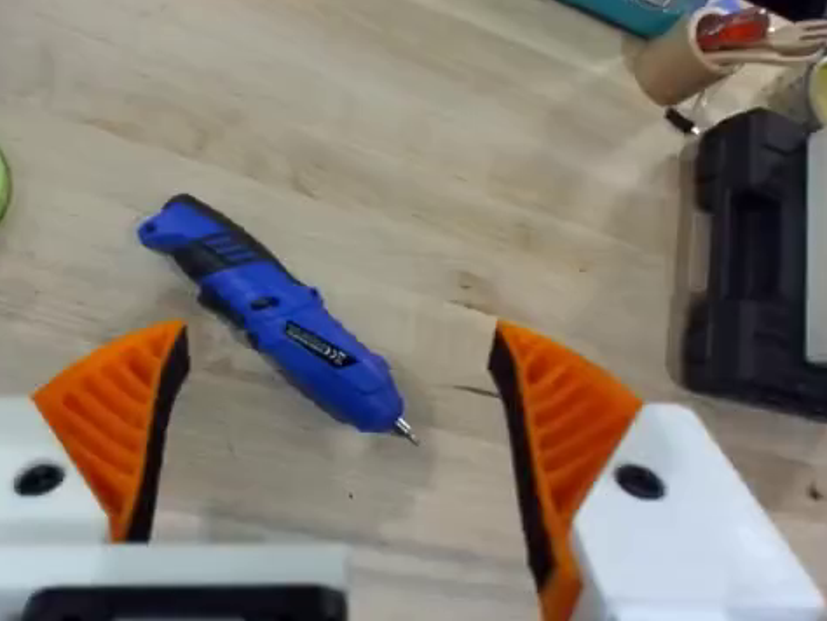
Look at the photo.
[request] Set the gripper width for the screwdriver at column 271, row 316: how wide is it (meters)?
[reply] 0.053 meters
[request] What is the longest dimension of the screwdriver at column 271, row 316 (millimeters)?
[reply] 223 millimeters
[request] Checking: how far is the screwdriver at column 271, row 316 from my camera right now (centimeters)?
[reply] 38.5 centimeters
